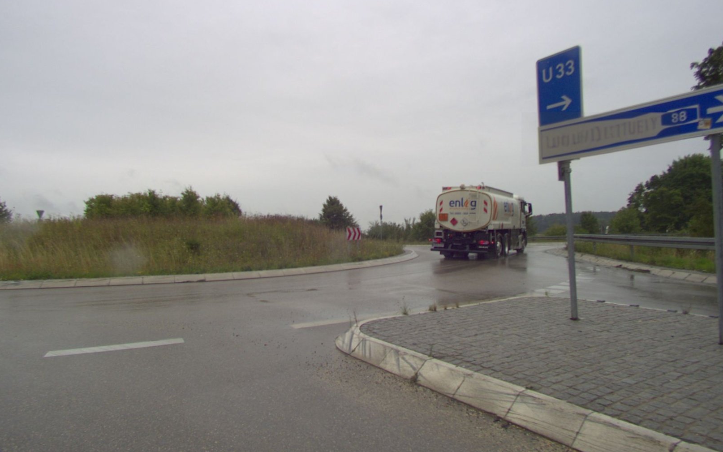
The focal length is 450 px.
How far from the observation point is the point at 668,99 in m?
4.96

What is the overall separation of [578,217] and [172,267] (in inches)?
2579

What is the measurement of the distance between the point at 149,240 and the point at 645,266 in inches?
643

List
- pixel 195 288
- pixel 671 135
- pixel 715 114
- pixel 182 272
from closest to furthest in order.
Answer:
pixel 715 114 → pixel 671 135 → pixel 195 288 → pixel 182 272

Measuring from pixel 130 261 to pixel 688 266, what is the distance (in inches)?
640

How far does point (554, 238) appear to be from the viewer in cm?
5209

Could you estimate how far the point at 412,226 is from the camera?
5210 cm

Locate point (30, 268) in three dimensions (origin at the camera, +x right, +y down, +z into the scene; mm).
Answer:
(-9683, 1198, 12507)

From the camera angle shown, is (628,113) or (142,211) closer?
(628,113)

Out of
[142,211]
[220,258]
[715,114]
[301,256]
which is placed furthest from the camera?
[142,211]

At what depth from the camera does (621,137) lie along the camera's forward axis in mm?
5391

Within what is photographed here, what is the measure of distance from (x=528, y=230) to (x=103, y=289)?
992 cm

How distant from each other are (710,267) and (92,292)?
15.7 meters

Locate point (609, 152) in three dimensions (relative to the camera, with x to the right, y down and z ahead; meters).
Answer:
(3.00, -0.86, 5.62)

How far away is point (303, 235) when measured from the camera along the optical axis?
19989 mm

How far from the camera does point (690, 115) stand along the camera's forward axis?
15.8ft

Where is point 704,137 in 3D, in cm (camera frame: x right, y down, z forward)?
(353, -89, 484)

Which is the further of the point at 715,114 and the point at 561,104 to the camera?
the point at 561,104

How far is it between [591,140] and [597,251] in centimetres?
1558

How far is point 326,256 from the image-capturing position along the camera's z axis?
15.7 m

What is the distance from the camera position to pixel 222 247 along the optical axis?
16117 millimetres

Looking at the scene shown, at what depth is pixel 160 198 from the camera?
21.3m
